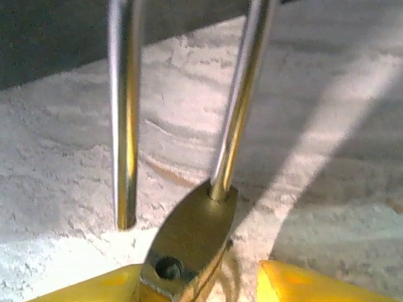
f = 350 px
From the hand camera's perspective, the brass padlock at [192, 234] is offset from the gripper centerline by 2.1 centimeters up.
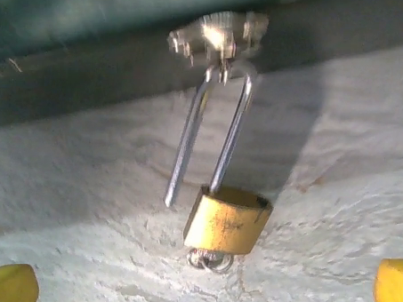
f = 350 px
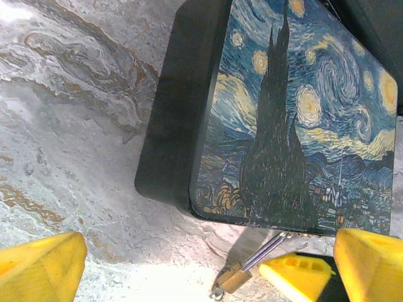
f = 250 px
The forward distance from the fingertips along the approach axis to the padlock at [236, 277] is 8.1 centimeters.
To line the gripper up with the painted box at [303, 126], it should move 6.8 centimeters right and 1.2 centimeters up.
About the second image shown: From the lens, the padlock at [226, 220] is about 13.5 centimeters away.
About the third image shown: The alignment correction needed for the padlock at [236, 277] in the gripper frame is 2.6 centimeters right and 12.5 centimeters down.
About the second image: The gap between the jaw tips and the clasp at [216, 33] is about 6.4 centimeters.
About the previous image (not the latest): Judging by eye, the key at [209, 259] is 15.4 centimeters from the camera.
